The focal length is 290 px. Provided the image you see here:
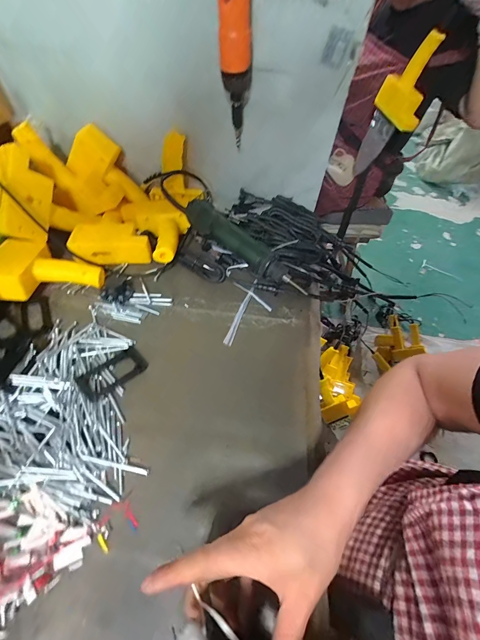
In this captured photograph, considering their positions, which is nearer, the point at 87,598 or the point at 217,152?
the point at 87,598

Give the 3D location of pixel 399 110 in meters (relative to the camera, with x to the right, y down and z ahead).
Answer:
(0.396, -0.518, 0.705)

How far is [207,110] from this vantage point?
17.62 inches

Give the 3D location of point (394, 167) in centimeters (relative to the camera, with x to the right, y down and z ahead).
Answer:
(51.5, -50.7, 95.1)

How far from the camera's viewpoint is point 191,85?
0.43m

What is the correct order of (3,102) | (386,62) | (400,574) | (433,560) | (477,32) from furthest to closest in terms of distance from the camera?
1. (386,62)
2. (477,32)
3. (3,102)
4. (400,574)
5. (433,560)

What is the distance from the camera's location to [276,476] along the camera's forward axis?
0.995ft

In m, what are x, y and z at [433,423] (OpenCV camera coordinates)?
(0.203, 0.109, 0.300)

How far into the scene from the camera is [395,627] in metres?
0.25

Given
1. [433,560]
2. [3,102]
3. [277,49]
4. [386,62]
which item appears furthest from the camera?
[386,62]

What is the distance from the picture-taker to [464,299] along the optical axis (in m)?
1.48

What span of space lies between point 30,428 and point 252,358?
266 mm

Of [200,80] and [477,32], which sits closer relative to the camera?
[200,80]

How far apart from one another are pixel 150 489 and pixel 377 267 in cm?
161.4

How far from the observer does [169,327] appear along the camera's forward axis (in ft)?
1.36

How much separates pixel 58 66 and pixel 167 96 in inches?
6.76

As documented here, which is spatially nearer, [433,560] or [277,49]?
[433,560]

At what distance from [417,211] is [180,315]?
2.11 meters

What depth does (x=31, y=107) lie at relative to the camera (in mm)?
481

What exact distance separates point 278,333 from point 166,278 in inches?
8.31

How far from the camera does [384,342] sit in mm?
1236

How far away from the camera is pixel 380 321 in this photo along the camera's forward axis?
1.37 metres

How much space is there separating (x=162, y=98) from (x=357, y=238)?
0.82m
